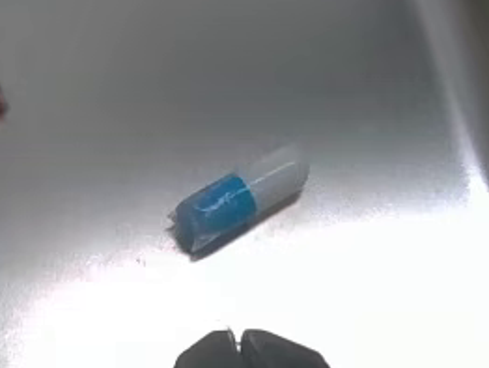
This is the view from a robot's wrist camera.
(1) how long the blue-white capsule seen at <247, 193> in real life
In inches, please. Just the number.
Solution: 0.9
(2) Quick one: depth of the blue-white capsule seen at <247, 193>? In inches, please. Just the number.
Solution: 4.3
